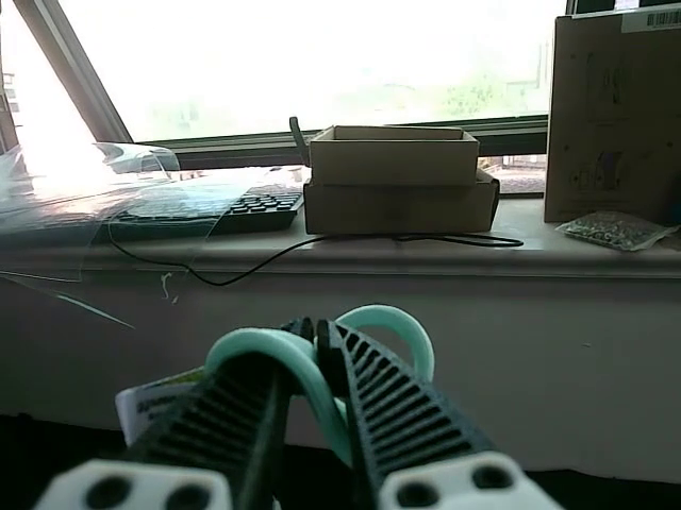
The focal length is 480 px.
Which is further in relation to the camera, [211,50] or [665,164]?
[211,50]

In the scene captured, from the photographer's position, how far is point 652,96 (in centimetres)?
36.8

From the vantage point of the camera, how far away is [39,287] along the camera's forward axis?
18.28 inches

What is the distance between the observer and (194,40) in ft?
2.203

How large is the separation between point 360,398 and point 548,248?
1.026 feet

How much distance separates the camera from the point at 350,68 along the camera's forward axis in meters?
0.657

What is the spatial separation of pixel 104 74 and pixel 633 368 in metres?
0.775

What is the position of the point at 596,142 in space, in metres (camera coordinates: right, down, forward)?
(0.196, -0.091, 0.389)

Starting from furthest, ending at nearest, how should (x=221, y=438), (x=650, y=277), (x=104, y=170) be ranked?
(x=104, y=170), (x=650, y=277), (x=221, y=438)

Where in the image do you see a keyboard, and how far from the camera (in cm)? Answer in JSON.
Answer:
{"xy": [213, 207], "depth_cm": 47.4}

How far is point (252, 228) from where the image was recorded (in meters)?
0.451

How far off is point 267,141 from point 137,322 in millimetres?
335

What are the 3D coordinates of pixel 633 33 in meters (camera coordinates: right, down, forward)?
(0.208, -0.165, 0.355)

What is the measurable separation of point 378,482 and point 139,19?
0.754 meters

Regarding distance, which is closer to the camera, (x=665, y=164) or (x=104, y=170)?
(x=665, y=164)

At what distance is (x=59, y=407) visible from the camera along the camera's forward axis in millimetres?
583

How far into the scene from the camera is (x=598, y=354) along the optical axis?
1.306 ft

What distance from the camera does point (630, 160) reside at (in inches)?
15.30
